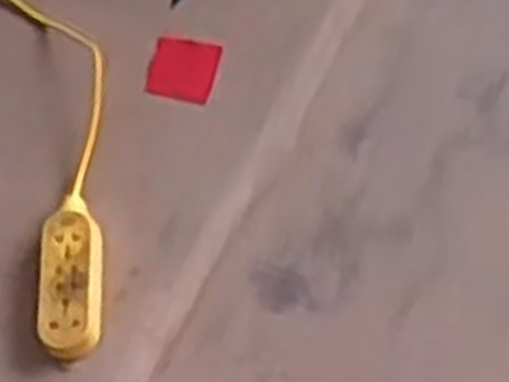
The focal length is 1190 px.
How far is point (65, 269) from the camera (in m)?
1.225
